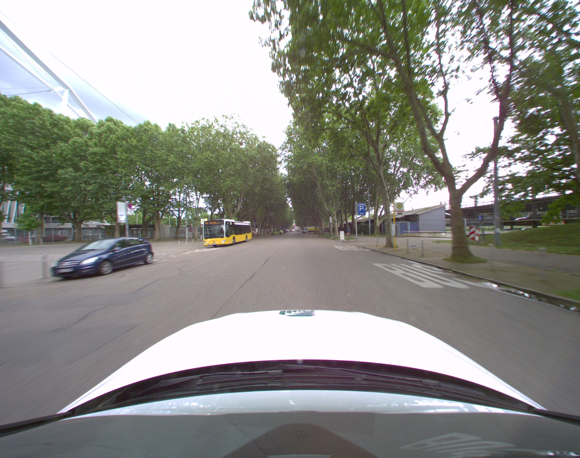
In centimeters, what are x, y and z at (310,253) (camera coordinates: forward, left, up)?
(1379, -106, -160)

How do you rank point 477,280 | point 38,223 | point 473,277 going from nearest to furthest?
point 477,280
point 473,277
point 38,223

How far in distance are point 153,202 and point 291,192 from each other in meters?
27.4

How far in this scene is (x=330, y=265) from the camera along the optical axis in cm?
906

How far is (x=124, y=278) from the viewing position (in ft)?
26.0

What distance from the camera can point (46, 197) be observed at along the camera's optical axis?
115ft

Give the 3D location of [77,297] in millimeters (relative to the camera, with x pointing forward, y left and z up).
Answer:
(5592, 5580, -1778)

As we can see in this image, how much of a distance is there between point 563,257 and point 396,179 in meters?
30.8

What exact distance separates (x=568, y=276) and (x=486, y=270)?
71.2 inches

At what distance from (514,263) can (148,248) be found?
684 inches

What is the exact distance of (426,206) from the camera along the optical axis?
41.3m

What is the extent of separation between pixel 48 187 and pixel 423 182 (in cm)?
5956

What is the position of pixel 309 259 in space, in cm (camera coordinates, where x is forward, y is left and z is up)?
(1094, -79, -157)

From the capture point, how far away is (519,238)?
15.7m

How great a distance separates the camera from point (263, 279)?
6.69m

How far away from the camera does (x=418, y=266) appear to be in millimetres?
9105

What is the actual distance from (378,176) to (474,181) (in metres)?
8.20

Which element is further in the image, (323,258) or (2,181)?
(2,181)

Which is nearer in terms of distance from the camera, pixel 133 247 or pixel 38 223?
pixel 133 247

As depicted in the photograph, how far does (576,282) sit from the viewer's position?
5.67 meters

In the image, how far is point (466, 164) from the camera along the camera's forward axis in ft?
31.6

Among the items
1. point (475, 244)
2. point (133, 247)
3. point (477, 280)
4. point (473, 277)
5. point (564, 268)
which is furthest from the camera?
point (475, 244)

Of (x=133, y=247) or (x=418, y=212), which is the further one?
(x=418, y=212)
